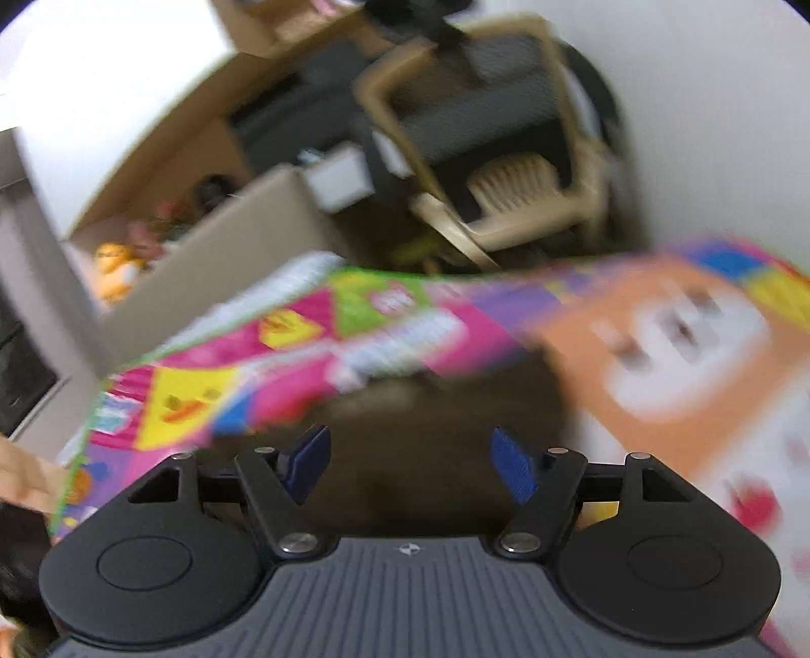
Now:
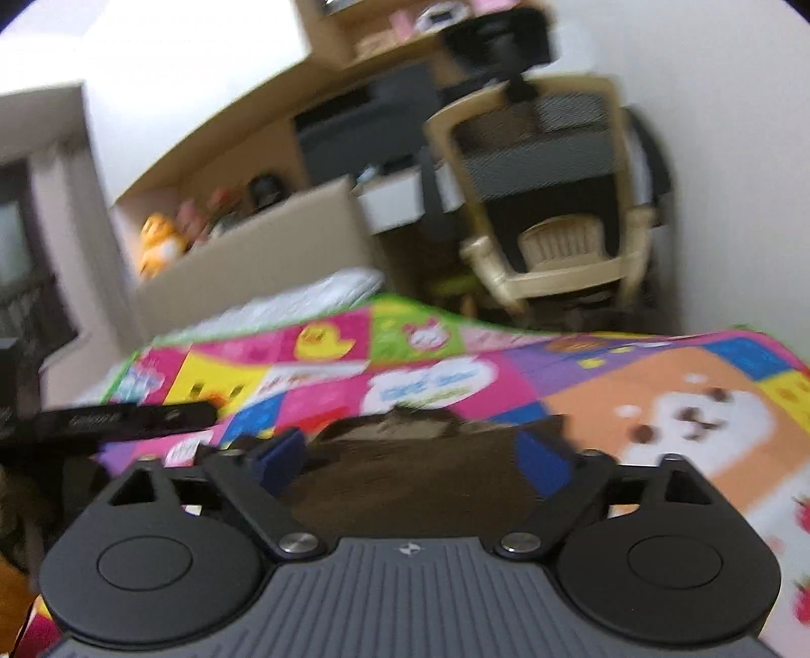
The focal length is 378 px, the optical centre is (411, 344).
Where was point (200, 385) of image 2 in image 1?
[174, 398]
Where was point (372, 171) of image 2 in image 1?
[313, 152]
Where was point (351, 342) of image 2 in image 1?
[316, 323]
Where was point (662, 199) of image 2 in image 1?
[609, 129]
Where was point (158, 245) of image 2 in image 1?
[116, 270]
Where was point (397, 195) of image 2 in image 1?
[340, 170]
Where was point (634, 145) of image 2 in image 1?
[572, 81]
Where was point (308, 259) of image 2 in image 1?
[264, 252]
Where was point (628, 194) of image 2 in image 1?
[574, 129]
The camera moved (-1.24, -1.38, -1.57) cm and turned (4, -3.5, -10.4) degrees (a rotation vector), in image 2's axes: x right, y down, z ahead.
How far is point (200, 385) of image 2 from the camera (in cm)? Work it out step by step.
In image 1: (174, 398)
Lens distortion: too large to triangulate
Depth by eye ≈ 61.7 cm
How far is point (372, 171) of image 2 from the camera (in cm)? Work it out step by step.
In image 1: (313, 152)
Lens distortion: too large to triangulate
Depth by eye ≈ 137.4 cm
